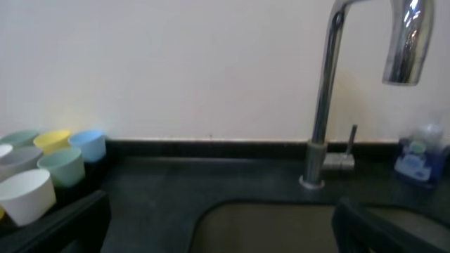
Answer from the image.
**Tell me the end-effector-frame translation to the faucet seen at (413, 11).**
You'd move 0.183 m right, 0.069 m up and 0.184 m forward.

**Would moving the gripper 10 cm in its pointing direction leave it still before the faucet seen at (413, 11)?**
Yes

